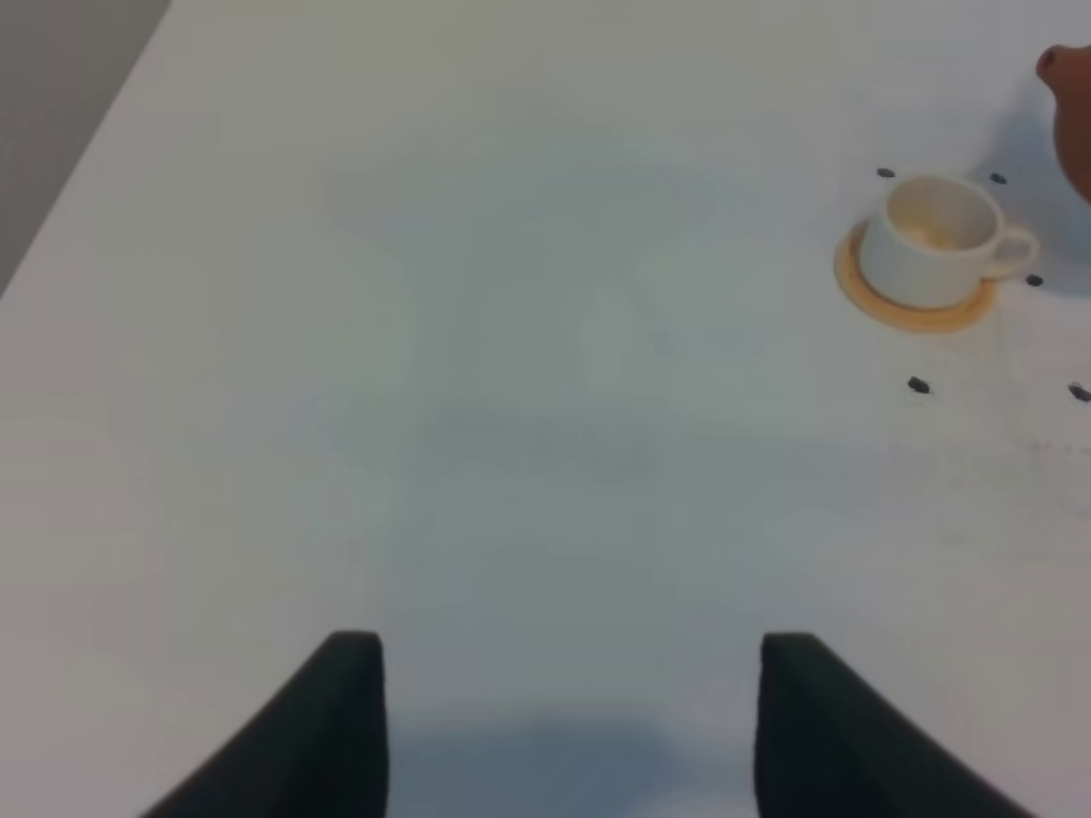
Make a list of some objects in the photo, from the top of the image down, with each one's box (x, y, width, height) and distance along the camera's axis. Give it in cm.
white cup: [859, 176, 181, 132], 45.4 cm
round wooden coaster: [835, 222, 162, 110], 44.6 cm

